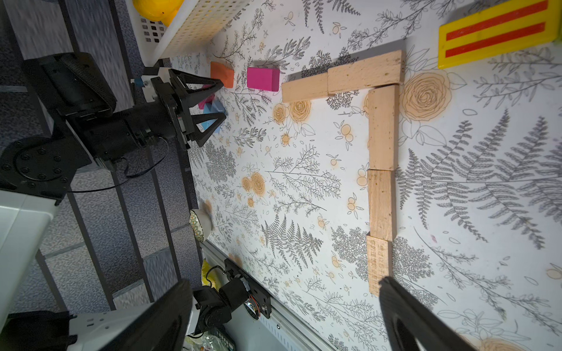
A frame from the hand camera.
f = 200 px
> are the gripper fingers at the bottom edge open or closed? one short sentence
they're open, with a wide gap between them.
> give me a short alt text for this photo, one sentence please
a robot's wrist view of a flowery tabletop with wooden blocks laid end to end, a few colourful blocks and another black robot arm at the left.
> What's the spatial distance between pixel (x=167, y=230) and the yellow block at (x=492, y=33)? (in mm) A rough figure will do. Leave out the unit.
809
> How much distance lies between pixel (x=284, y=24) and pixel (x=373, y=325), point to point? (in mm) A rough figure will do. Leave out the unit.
407
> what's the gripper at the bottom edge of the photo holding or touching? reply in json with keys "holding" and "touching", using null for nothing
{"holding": null, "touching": null}
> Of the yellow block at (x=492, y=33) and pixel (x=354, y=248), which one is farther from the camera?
pixel (x=354, y=248)
